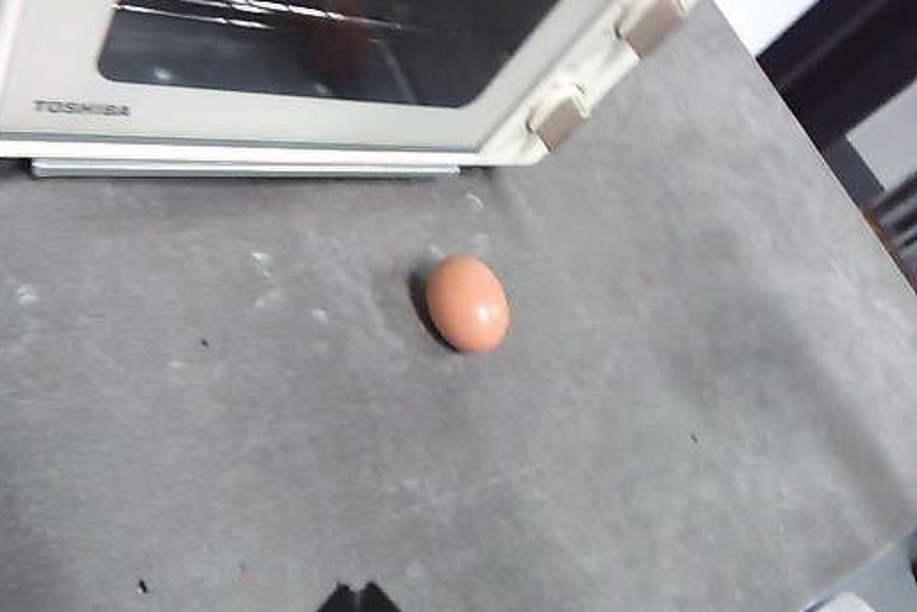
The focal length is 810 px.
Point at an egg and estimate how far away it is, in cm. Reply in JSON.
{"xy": [466, 302], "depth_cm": 45.2}
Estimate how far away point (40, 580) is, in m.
0.30
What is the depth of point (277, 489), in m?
0.37
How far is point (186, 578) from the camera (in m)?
0.33
